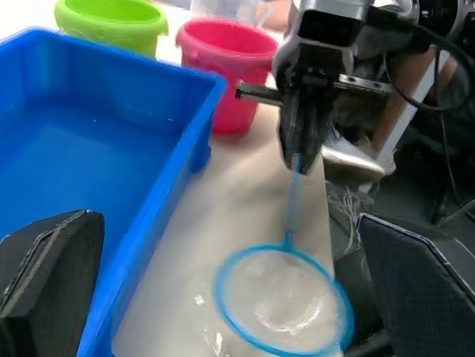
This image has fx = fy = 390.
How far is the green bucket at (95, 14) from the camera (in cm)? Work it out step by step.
Physical size: about 11.4 cm
Edge pixels: (57, 4), (167, 33)
Size in pixels = sqrt((167 - 57)^2 + (33 - 4)^2) = 114 px
Distance from the camera = focal length * physical size / size in pixels = 390 * 11.4 / 114 = 39.0 cm
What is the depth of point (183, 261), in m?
0.287
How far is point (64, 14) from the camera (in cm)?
39.2
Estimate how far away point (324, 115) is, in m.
0.311
